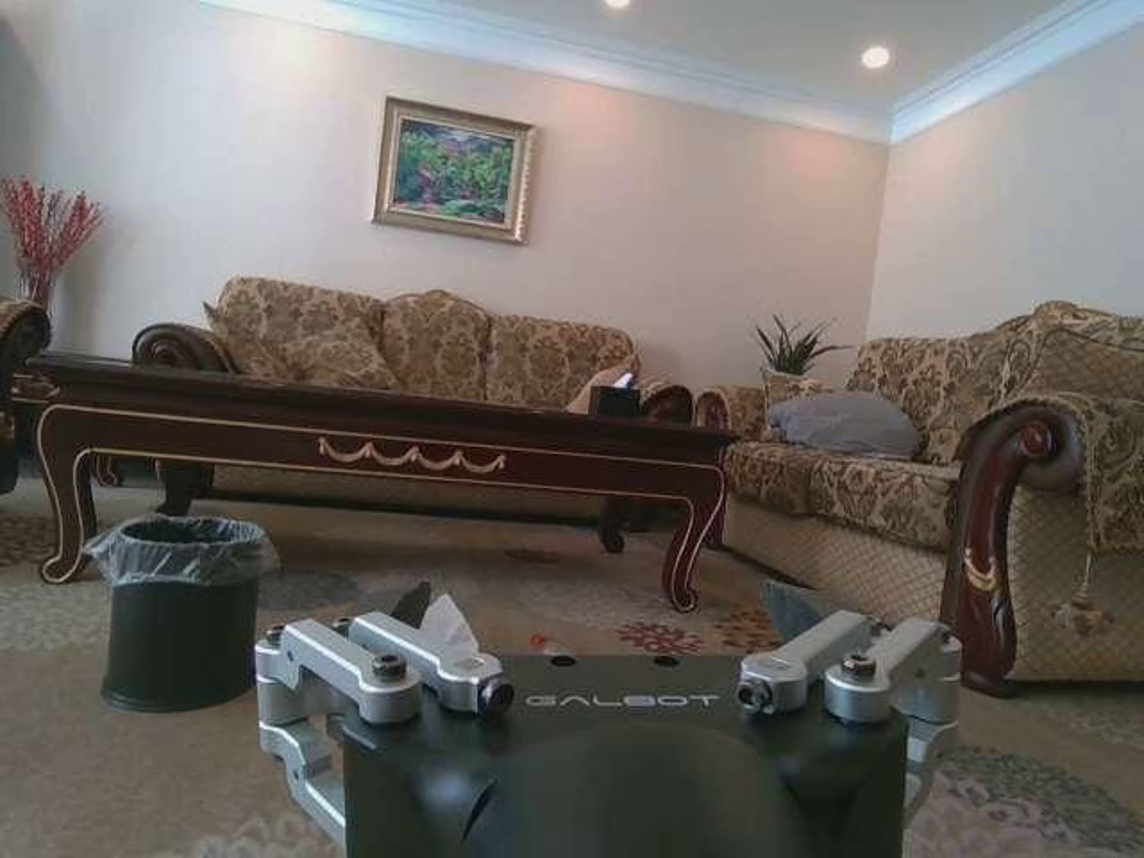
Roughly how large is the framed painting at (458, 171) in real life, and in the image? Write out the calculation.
True span ~ 77.7 cm
Opposite edges: (381, 160), (528, 181)
Span in pixels = sqrt((528 - 381)**2 + (181 - 160)**2) = 148 px
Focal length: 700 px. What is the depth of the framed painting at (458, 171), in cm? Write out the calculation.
Distance = focal length * true span / span in pixels = 700 * 77.7 / 148 = 367.5 cm
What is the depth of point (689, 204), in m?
4.028
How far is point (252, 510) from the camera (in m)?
2.625
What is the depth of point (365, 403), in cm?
163.8
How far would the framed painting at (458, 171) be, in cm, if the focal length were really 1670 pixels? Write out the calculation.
Distance = focal length * true span / span in pixels = 1670 * 77.7 / 148 = 876.8 cm
